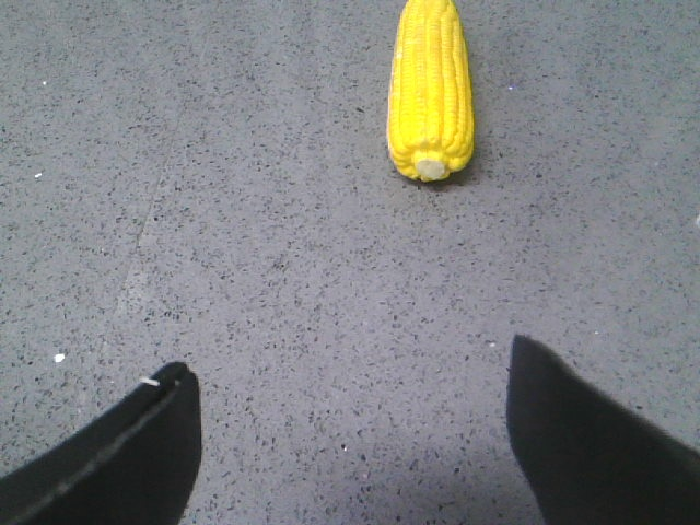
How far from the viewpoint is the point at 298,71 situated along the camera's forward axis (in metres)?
0.396

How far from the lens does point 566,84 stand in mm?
381

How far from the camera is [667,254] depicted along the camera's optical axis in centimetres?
30.0

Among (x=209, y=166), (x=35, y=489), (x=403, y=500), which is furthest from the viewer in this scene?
(x=209, y=166)

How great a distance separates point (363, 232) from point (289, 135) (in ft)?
0.309

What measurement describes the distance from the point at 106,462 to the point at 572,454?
72 millimetres

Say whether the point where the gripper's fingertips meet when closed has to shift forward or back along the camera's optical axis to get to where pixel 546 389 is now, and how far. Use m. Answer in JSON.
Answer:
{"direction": "back", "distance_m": 0.019}

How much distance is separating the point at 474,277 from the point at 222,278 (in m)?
0.139

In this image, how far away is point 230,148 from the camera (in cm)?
35.4

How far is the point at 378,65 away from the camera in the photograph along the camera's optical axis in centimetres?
39.8

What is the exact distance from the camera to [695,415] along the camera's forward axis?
251 mm

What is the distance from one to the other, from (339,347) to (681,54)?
1.104 ft

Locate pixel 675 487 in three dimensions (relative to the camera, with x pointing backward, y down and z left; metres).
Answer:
(-0.066, 0.029, -0.040)

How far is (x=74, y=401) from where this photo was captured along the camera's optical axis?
10.34 inches

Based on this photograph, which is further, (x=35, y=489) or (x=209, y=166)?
(x=209, y=166)

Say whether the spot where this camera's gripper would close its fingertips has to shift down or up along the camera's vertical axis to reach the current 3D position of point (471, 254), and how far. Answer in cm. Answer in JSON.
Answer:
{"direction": "up", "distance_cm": 2.9}

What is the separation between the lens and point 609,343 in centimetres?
27.2

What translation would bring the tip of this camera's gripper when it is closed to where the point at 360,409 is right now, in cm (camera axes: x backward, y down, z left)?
(-14.0, 4.4, -0.4)

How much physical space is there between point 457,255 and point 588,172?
0.346ft

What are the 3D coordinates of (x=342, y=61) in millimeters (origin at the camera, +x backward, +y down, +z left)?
(-401, -139, 3)

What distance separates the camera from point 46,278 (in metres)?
0.302

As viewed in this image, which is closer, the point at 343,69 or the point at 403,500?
the point at 403,500

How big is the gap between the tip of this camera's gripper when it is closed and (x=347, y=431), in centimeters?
14.5

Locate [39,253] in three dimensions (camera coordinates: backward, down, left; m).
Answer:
(-0.311, 0.002, 0.176)

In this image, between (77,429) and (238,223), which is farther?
(238,223)

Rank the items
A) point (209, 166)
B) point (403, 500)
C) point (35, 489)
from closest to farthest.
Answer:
point (35, 489), point (403, 500), point (209, 166)

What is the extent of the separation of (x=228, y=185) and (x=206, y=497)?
7.04 inches
